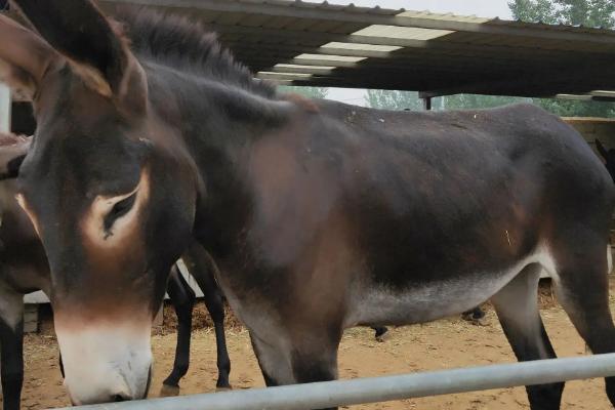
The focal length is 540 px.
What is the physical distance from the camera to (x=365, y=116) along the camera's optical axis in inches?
83.9

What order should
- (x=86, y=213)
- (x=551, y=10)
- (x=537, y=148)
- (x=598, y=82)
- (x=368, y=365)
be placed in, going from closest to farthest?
(x=86, y=213)
(x=537, y=148)
(x=368, y=365)
(x=598, y=82)
(x=551, y=10)

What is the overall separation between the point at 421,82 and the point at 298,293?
27.8 feet

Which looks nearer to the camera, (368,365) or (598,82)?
(368,365)

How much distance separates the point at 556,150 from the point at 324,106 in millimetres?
1087

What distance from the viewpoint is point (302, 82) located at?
9484mm

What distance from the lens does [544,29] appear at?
5.91 m

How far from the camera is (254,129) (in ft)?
5.99

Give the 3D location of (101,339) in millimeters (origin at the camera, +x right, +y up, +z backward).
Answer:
(-482, -316, -1277)

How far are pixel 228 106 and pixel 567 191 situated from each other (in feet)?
4.96

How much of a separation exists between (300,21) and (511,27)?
7.45 feet

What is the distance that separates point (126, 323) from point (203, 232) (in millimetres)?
472

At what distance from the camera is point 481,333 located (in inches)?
236

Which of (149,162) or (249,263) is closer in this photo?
(149,162)

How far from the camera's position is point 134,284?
1.35 m

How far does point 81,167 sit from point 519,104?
212 cm

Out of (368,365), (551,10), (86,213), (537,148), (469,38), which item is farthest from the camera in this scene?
(551,10)

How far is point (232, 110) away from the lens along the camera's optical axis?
1776 millimetres

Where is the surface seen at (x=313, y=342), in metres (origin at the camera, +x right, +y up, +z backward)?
(0.02, -0.44, -1.72)

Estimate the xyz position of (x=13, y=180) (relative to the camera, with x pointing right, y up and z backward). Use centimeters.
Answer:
(-185, 15, -343)

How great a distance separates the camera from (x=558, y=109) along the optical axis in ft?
81.5

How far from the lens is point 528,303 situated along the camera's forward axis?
2785mm

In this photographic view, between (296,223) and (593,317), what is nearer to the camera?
(296,223)
